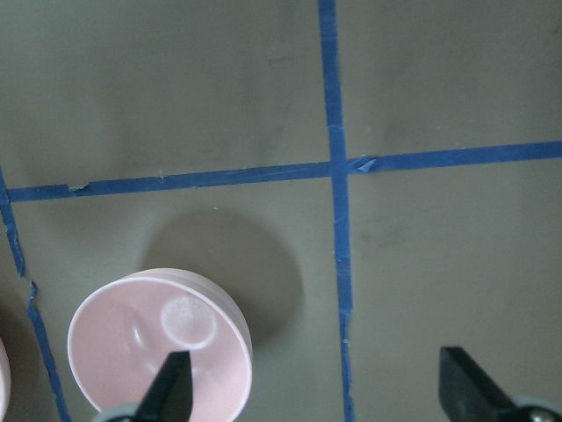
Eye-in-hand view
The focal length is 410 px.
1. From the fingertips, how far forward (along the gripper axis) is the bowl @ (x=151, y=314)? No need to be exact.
13 cm.
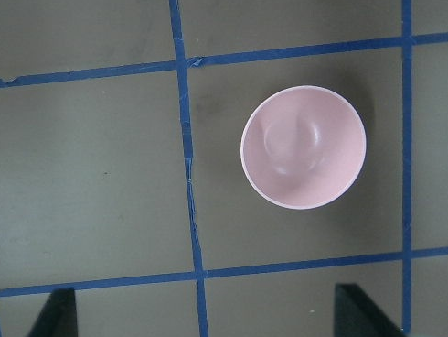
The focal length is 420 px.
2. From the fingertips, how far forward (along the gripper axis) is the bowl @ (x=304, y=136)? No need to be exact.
29 cm.
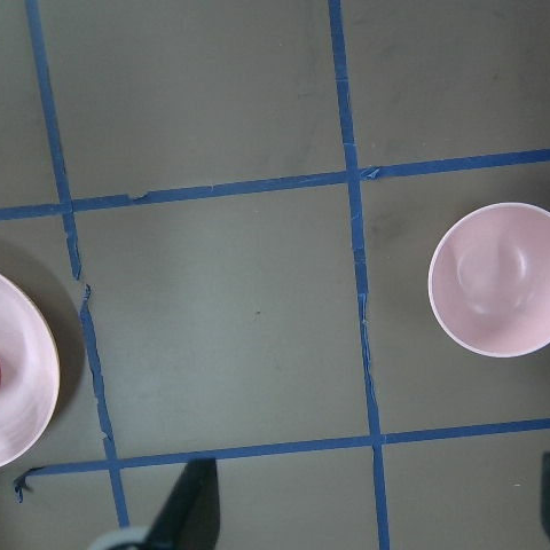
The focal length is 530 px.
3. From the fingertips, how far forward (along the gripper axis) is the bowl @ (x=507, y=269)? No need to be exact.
29 cm.
